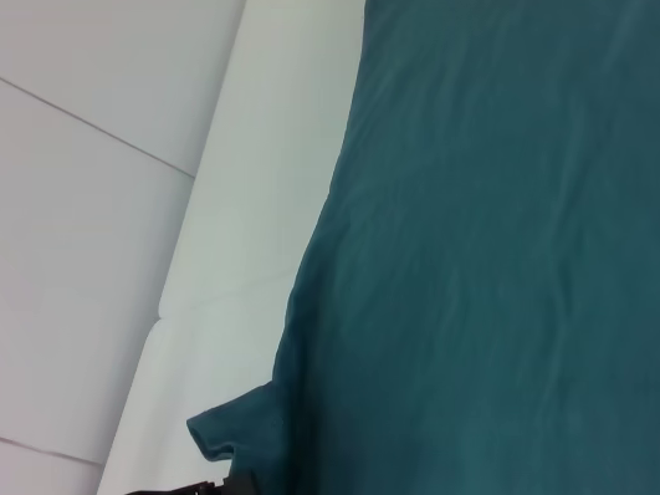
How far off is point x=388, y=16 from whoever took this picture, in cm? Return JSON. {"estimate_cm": 72.1}
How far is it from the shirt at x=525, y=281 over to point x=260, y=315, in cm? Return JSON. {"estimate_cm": 31.9}
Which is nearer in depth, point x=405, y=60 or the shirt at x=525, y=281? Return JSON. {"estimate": "shirt at x=525, y=281"}
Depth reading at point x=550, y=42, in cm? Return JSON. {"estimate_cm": 51.0}
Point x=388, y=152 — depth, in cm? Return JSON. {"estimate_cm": 62.4}
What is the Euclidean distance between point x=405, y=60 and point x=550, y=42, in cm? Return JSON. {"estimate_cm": 17.5}
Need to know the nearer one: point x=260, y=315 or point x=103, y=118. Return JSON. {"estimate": "point x=260, y=315"}
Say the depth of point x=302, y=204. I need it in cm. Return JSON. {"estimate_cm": 71.9}
